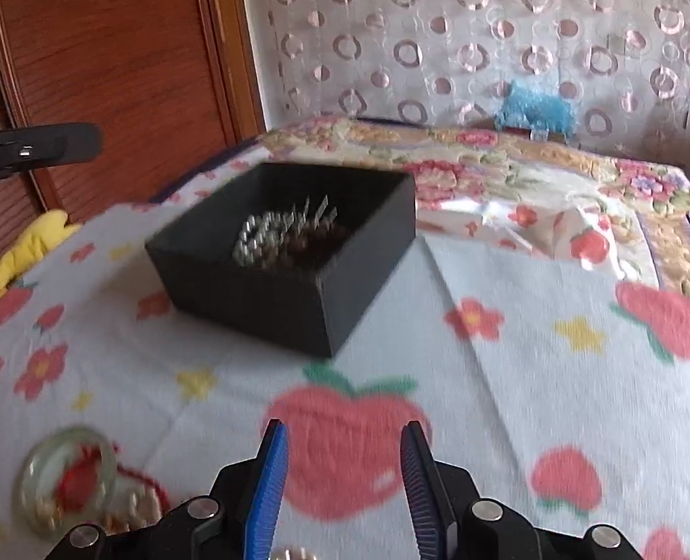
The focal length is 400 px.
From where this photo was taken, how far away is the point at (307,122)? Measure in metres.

It's about 1.413 metres away.

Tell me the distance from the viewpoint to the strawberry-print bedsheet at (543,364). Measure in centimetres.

It's roughly 19.1 centimetres from the lens.

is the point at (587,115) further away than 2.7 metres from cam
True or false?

false

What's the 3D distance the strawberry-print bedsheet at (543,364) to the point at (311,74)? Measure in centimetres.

Approximately 221.8 centimetres.

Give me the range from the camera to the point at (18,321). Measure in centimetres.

It's about 28.3 centimetres away.

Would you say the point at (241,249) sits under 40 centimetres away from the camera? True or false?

true

